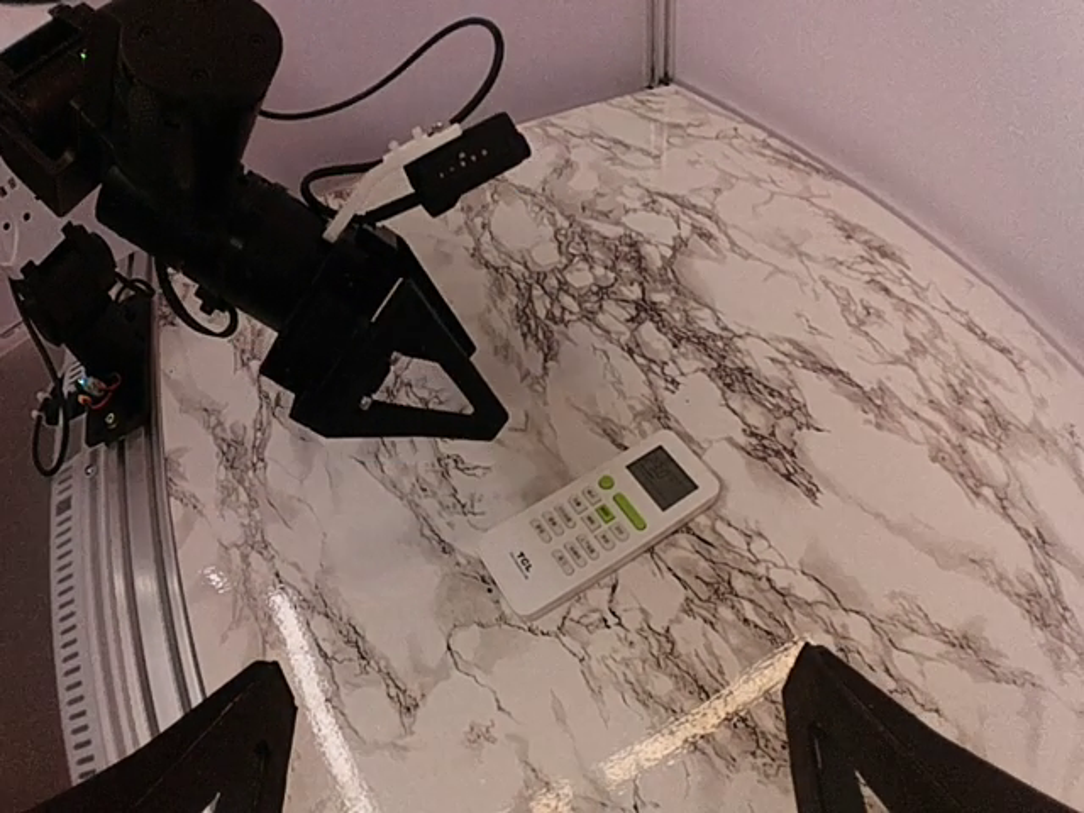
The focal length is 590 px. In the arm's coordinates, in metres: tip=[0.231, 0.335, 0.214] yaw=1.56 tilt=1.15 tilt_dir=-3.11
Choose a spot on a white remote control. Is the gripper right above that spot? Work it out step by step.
White remote control: pixel (573, 537)
Where the gripper would land: (572, 764)
Gap right in the image ≈ 0.005 m
Gap up in the image ≈ 0.121 m
Image right, in the arm's axes = (cos(yaw), sin(yaw)) = (cos(1.56), sin(1.56)) = (0.011, 1.000)
Image up, in the arm's axes = (-sin(yaw), cos(yaw)) = (-1.000, 0.011)
Move = gap right × image right + gap up × image up = 0.005 × (0.011, 1.000) + 0.121 × (-1.000, 0.011) = (-0.121, 0.006) m
Goal = tip + move = (0.231, 0.335) + (-0.121, 0.006) = (0.110, 0.341) m
Distance to move = √((-0.121)² + 0.006²) = 0.121 m
Lined up (within 0.02 m)? 0.121 ≥ 0.02, so no
